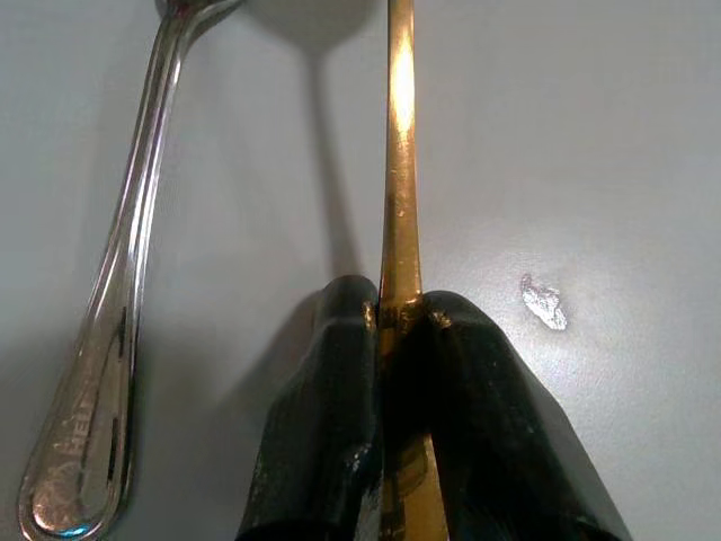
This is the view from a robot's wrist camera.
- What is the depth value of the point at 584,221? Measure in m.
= 0.126
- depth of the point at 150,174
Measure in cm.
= 10.8
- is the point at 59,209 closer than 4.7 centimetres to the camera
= no
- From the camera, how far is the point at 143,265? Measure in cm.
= 10.2
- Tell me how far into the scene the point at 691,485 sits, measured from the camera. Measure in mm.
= 108
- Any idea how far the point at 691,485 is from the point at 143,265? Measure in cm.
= 13.7
